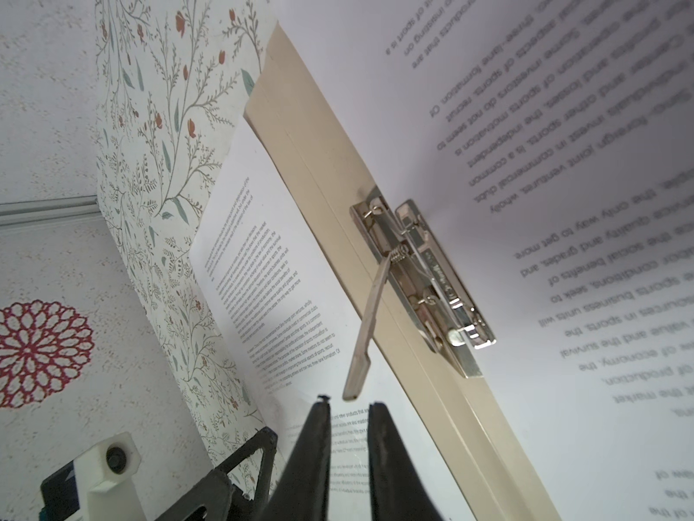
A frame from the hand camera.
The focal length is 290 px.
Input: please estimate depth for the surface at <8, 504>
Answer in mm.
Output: 443 millimetres
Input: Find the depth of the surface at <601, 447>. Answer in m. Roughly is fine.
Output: 0.11 metres
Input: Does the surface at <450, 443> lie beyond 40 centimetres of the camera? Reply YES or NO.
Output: NO
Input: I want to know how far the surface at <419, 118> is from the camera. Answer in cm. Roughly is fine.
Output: 13 centimetres
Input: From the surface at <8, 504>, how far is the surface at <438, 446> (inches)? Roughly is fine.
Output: 26 inches
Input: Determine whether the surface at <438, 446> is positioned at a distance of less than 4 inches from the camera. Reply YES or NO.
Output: NO
